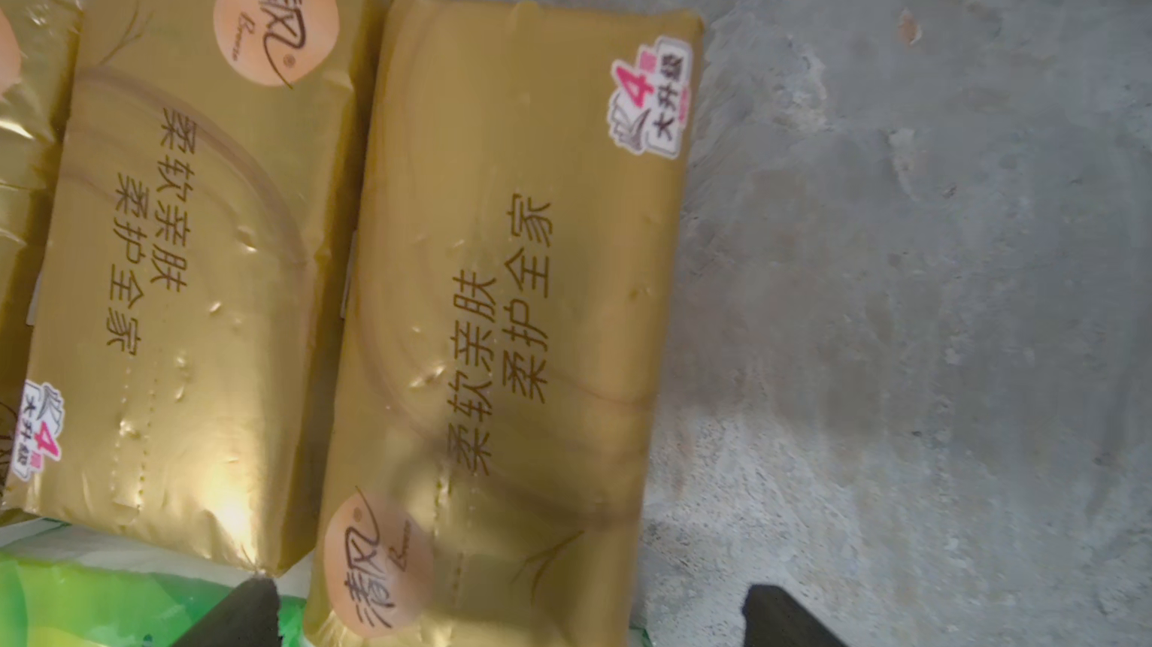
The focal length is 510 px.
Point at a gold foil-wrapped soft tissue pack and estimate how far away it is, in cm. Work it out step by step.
Location: (175, 418)
Edge pixels: (53, 212), (348, 257)
Apparent span = √((348 − 53)² + (257 − 212)²) = 298 px
Real span ≈ 7.8 cm
Depth = focal length × real span / apparent span = 510 × 7.8 / 298 = 13.3 cm
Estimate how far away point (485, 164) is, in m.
0.12
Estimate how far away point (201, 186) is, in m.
0.12
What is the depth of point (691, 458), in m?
0.18
